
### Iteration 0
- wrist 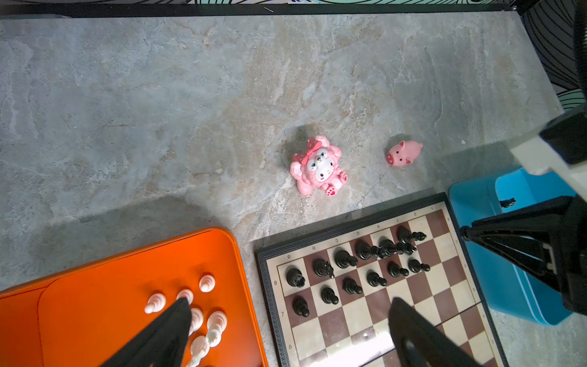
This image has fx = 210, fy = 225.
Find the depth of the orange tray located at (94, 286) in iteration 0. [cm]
19.9
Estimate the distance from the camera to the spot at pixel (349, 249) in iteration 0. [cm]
25.3

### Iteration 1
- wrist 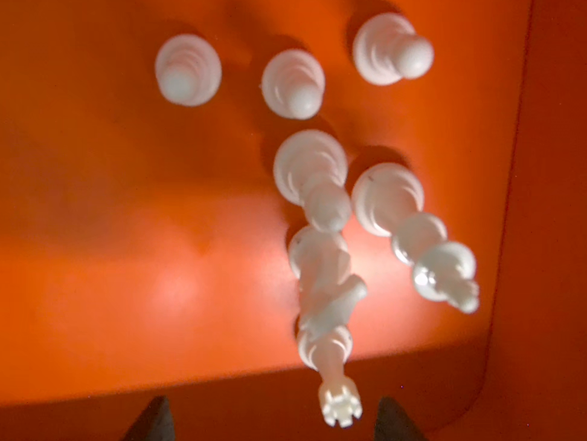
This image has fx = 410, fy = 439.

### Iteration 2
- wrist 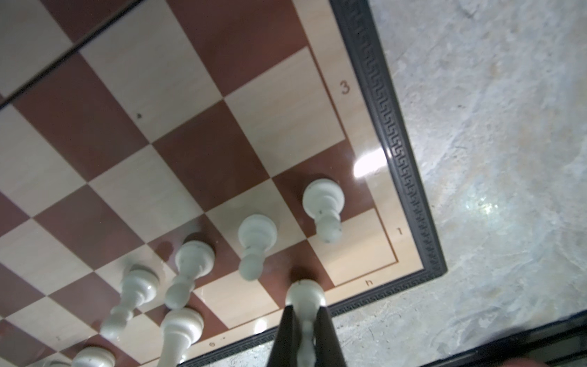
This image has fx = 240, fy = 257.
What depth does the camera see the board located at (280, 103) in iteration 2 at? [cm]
8.0
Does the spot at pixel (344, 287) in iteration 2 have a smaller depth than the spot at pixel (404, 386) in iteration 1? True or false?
True
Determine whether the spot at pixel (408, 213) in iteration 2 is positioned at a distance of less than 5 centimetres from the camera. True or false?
False
